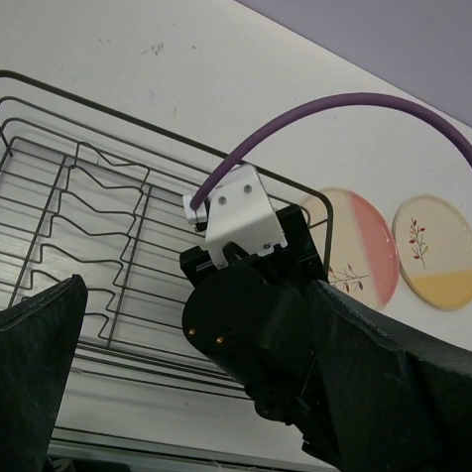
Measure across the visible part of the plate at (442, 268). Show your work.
Actual size ≈ 21.0 cm
Edge pixels: (426, 195), (450, 310)
Size in the image = √((450 - 426)² + (310 - 195)²) = 117 px
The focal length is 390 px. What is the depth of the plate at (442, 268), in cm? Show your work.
Distance from the camera = focal length · actual size / size in the image = 390 · 21.0 / 117 = 70.0 cm
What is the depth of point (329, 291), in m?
0.128
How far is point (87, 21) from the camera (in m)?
0.552
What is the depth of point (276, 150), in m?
0.617
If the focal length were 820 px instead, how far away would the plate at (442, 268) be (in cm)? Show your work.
Distance from the camera = focal length · actual size / size in the image = 820 · 21.0 / 117 = 147.2 cm
